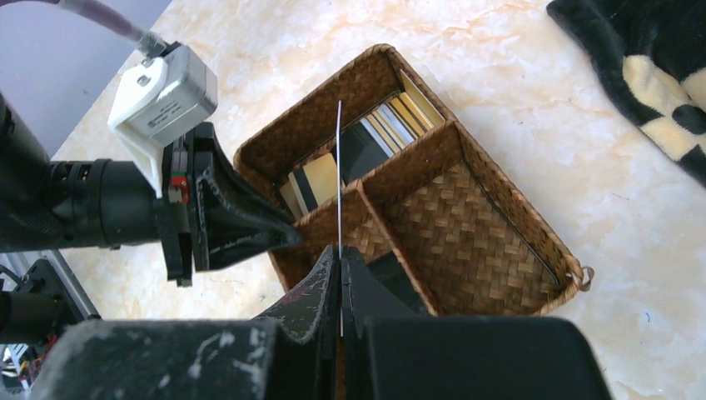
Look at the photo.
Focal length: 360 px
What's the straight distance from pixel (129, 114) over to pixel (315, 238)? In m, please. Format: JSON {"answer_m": 0.194}
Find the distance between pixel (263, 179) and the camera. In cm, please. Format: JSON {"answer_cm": 40.0}
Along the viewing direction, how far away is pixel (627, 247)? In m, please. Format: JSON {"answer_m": 0.281}
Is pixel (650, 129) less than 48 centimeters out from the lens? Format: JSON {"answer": true}
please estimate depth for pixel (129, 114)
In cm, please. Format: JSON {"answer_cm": 17.8}
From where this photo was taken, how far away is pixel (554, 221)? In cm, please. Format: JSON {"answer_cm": 30.6}
